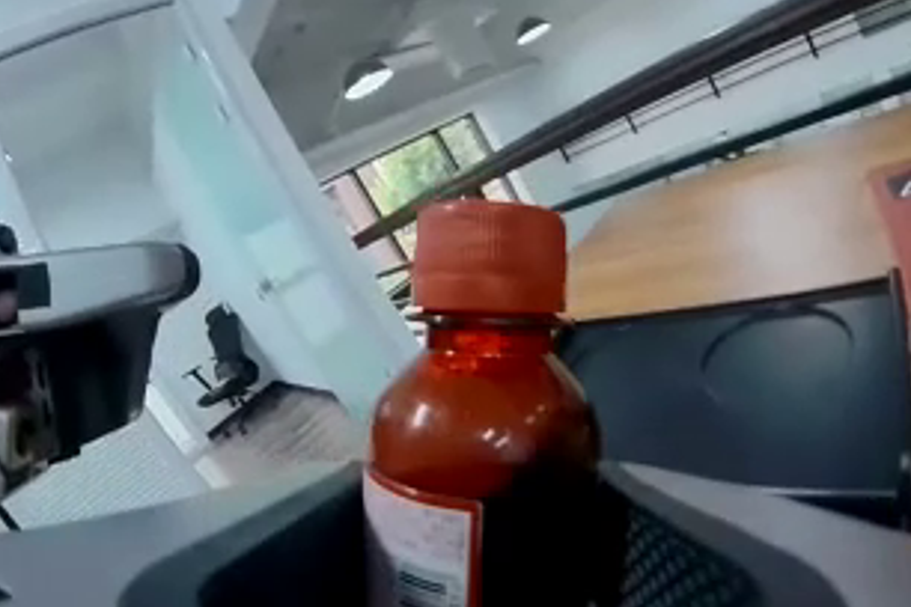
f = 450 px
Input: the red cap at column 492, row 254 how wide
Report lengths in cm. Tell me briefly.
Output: 3.0 cm, roughly.
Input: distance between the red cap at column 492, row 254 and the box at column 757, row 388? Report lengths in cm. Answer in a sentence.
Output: My estimate is 19.8 cm.
